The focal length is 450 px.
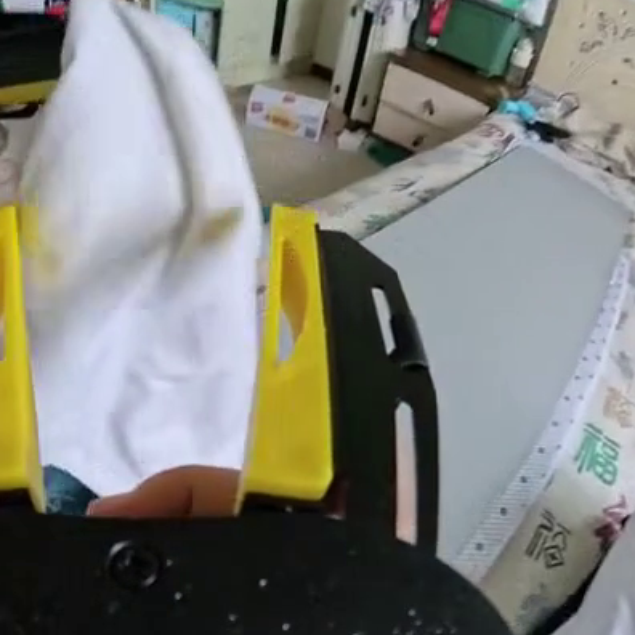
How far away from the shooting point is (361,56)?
2.417m

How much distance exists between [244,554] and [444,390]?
763 millimetres

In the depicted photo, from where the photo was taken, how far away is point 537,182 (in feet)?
4.970

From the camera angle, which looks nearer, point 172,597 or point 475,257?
point 172,597

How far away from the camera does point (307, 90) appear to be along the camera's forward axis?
118.09 inches

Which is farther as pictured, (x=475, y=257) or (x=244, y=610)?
(x=475, y=257)

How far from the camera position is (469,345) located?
2.840 ft

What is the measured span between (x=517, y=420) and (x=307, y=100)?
217.1 centimetres

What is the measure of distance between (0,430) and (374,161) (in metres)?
2.602

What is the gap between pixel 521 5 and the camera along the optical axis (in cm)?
197.9

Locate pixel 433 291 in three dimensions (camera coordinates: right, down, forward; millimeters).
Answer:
(238, -47, 945)

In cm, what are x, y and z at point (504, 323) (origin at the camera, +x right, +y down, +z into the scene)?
(38.6, 2.3, 93.8)

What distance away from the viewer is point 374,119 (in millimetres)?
2541

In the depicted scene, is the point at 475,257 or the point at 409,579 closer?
the point at 409,579

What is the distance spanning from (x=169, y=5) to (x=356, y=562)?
2.972 metres

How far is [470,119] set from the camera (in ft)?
6.977

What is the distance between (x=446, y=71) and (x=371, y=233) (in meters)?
1.741

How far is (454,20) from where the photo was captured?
2162mm

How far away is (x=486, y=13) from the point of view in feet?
6.742

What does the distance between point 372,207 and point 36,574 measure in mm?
1146

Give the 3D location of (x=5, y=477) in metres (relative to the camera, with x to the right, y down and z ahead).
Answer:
(-0.042, 0.026, 0.053)
